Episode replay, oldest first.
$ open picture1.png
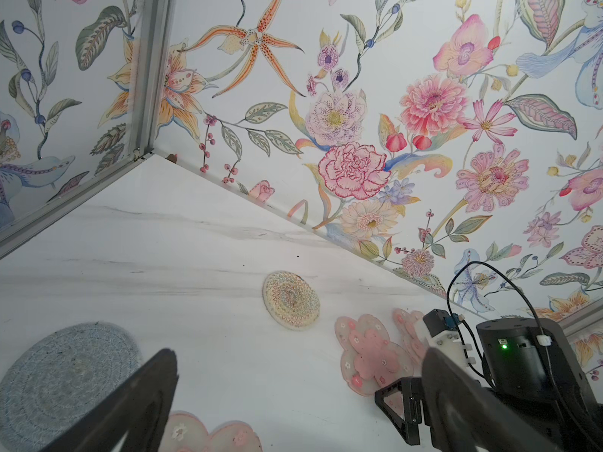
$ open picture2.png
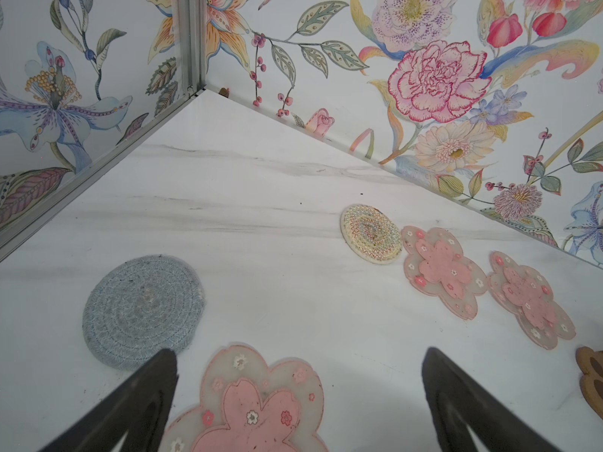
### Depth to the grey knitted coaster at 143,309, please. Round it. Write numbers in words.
twenty-six centimetres

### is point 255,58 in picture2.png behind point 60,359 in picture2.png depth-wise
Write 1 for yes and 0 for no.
1

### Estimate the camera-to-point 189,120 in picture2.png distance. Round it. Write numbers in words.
forty-three centimetres

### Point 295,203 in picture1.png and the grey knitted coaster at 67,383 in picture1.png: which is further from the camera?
point 295,203 in picture1.png

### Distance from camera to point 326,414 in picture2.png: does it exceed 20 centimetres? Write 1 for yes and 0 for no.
1

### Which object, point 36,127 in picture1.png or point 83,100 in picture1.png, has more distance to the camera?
point 83,100 in picture1.png

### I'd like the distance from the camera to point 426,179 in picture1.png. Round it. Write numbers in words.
fifty-eight centimetres

